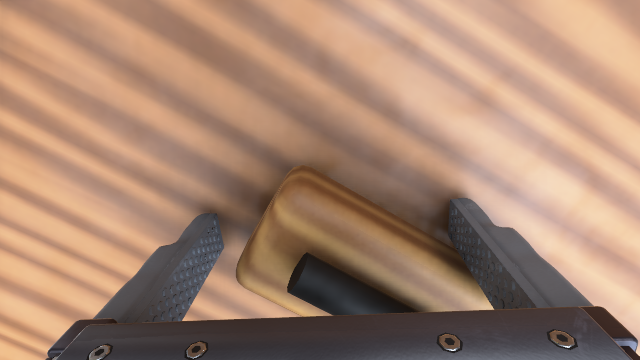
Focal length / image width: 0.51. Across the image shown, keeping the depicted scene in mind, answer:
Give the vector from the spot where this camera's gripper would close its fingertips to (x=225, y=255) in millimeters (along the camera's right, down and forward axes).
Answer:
(-55, 17, 9)

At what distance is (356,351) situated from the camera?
0.064m

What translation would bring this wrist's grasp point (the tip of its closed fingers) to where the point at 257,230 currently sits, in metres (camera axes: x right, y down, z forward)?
(-0.031, -0.001, -0.028)

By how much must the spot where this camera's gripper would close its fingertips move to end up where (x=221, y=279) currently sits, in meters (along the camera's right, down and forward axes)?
(-0.058, 0.031, 0.014)

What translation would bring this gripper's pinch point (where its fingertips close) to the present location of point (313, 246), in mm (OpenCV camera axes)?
(-8, 4, -35)

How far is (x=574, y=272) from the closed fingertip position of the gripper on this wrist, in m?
0.125

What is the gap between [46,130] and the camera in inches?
6.01

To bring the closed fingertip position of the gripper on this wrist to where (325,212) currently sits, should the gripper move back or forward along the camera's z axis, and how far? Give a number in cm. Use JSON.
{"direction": "back", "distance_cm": 3.9}

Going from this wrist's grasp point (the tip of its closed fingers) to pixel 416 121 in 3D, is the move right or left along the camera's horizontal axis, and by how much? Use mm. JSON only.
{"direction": "right", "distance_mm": 36}

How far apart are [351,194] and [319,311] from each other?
5.1 cm

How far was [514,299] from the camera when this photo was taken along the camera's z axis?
3.93 inches

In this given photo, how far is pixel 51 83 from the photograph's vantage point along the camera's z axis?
14.5 centimetres

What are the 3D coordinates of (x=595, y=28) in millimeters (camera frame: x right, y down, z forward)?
(108, -59, 130)

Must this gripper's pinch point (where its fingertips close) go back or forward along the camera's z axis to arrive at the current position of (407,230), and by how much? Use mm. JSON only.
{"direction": "back", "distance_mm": 20}

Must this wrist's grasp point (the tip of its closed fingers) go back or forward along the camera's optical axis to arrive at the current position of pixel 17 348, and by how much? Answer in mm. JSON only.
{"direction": "forward", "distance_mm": 37}

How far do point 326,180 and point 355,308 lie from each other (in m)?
0.052

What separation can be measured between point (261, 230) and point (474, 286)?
0.089 m

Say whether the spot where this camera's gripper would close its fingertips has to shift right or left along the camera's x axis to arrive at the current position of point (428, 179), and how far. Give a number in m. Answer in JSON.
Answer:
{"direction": "right", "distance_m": 0.044}

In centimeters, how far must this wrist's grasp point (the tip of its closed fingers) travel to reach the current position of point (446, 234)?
5.6

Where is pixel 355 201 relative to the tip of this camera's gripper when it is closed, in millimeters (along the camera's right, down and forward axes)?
(9, -13, -24)
